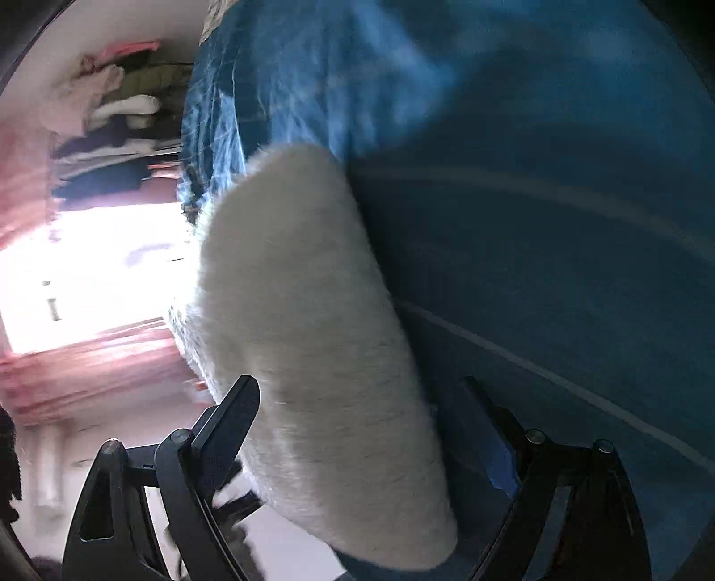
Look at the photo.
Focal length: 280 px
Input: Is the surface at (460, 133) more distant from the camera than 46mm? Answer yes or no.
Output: yes
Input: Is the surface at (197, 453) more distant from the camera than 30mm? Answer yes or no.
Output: yes
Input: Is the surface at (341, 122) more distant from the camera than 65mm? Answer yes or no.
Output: yes
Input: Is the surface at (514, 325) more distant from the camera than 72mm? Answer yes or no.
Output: yes
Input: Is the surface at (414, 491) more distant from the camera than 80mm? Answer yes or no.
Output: yes
